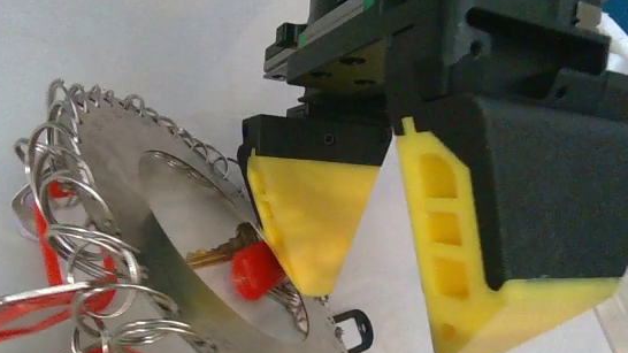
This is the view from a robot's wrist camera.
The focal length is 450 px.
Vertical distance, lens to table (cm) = 15.6
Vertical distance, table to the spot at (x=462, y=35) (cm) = 13.7
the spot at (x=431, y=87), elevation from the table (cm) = 12.8
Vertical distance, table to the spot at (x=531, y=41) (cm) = 14.2
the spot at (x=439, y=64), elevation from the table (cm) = 13.2
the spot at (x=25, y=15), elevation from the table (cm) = 0.0
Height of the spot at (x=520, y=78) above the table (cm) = 13.7
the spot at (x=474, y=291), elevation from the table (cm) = 11.5
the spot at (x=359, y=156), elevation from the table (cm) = 6.3
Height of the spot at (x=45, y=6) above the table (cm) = 0.0
